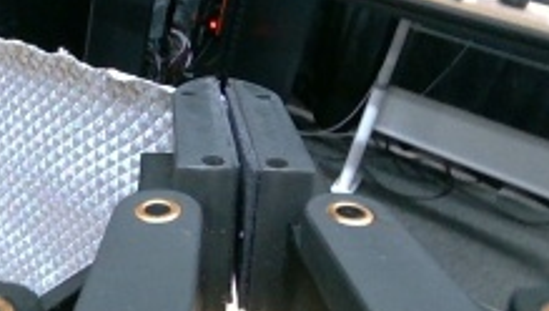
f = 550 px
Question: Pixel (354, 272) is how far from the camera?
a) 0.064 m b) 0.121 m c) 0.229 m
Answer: a) 0.064 m

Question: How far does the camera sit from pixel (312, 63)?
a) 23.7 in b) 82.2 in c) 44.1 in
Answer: b) 82.2 in

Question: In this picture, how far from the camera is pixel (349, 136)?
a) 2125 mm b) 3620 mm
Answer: a) 2125 mm

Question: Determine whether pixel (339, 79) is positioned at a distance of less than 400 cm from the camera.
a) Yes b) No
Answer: a) Yes

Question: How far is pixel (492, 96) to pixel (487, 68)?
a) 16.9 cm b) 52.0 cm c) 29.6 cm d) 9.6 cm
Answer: d) 9.6 cm

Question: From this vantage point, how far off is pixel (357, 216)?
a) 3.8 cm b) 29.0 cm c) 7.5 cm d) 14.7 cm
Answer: c) 7.5 cm

